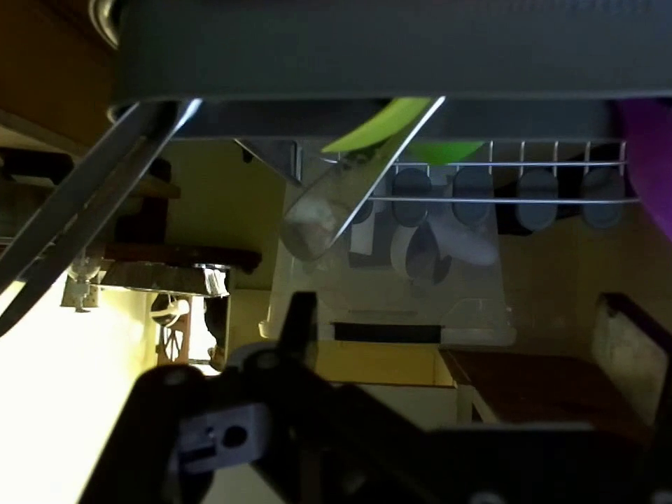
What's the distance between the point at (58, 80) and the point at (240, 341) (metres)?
0.66 metres
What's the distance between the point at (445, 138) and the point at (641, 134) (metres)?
0.07 metres
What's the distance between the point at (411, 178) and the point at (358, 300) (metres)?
0.19 metres
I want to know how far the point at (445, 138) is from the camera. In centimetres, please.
19 centimetres
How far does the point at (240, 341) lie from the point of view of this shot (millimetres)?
1243 millimetres
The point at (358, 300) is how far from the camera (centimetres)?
64 centimetres
